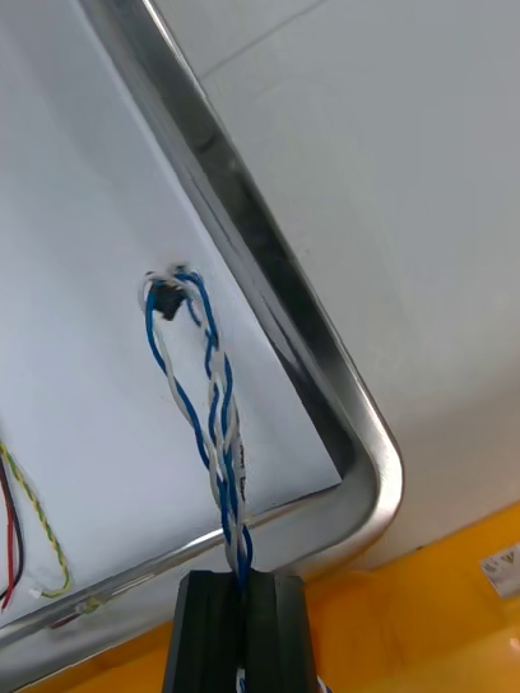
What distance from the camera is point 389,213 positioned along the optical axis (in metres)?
0.191

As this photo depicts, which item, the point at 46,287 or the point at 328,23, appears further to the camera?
the point at 46,287

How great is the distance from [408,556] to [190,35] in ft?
0.767

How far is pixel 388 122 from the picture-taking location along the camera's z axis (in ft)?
0.594

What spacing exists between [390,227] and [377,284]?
2.2 cm

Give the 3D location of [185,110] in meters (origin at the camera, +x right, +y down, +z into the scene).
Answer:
(-0.023, -0.072, 0.150)

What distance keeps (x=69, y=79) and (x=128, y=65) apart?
0.85 inches

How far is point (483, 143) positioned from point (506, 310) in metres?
0.065

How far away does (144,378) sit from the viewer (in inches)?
8.06

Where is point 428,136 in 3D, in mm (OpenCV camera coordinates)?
(61, -76, 183)

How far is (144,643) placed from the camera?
0.213 meters

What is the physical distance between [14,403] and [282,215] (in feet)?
0.439

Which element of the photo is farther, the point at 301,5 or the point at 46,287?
the point at 46,287

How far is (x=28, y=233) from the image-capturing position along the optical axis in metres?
0.186

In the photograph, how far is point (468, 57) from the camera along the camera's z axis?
176 mm

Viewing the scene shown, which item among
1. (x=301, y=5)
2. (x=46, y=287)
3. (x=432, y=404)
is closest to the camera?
(x=301, y=5)

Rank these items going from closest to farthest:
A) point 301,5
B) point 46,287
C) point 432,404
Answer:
point 301,5
point 46,287
point 432,404

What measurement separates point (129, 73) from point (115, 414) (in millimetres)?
130

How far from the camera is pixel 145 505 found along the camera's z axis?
222 mm

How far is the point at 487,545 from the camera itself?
217mm

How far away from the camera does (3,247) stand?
0.188m

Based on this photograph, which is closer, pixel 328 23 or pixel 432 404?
pixel 328 23

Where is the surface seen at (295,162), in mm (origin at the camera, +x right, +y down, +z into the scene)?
(13, -68, 184)
